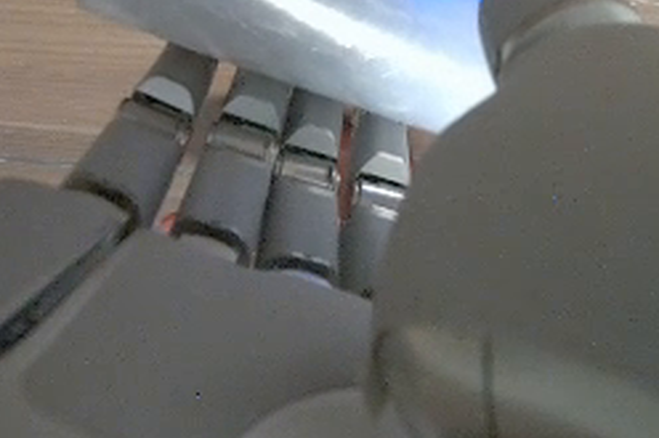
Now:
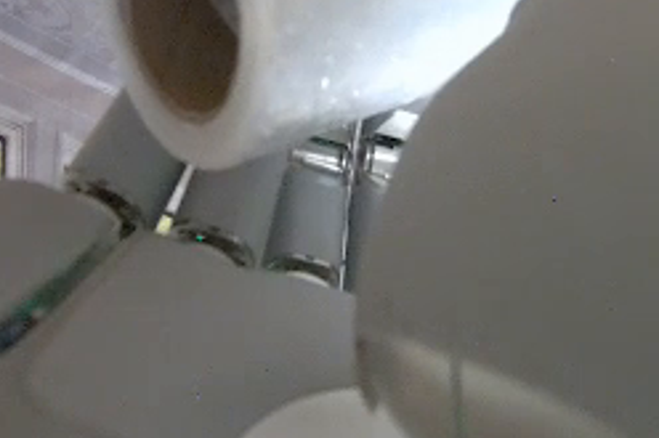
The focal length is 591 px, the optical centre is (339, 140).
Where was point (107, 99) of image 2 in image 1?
hidden
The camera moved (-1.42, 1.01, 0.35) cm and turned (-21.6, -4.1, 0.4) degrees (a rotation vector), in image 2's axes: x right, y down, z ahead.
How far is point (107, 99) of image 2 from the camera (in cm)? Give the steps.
In image 1: hidden, so can't triangulate
Estimated depth ≈ 70.7 cm
